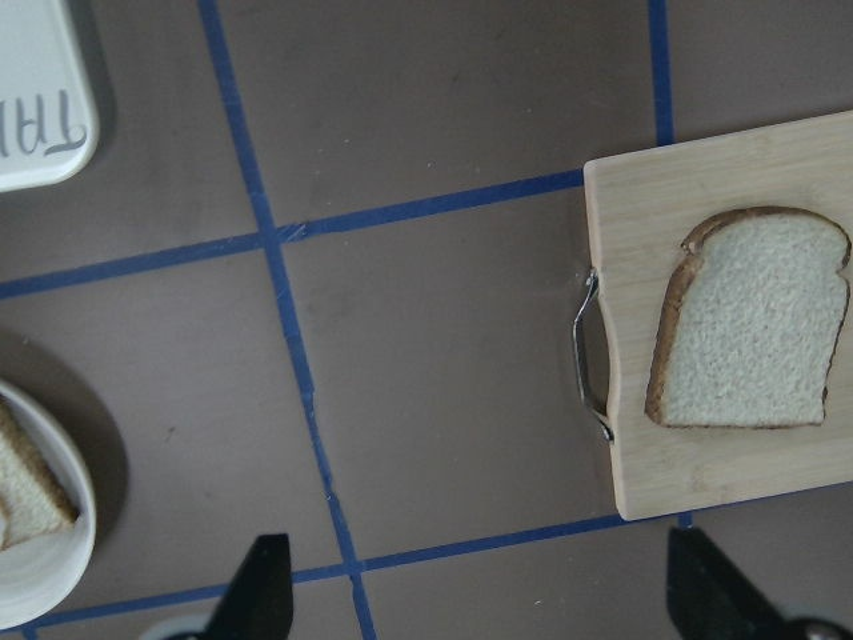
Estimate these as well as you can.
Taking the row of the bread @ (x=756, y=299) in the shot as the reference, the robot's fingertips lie below it.
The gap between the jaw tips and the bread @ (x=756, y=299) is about 27 centimeters.
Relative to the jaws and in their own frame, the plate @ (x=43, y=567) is 28 centimeters to the left, 14 centimeters down and 25 centimeters forward.
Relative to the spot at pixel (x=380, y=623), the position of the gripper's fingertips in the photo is higher.
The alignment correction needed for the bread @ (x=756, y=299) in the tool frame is 18 centimeters to the right and 5 centimeters up.
